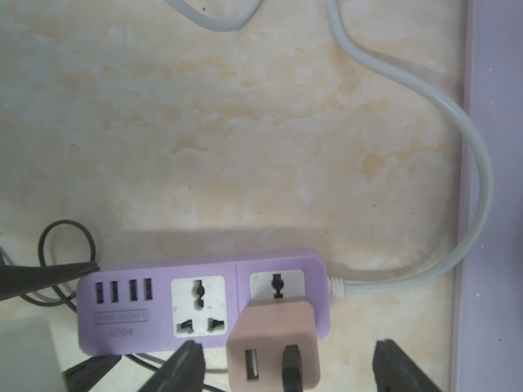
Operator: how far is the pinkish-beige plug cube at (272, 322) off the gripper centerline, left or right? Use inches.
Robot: left by 0.3 inches
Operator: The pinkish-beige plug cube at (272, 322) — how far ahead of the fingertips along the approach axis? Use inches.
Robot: roughly 0.8 inches
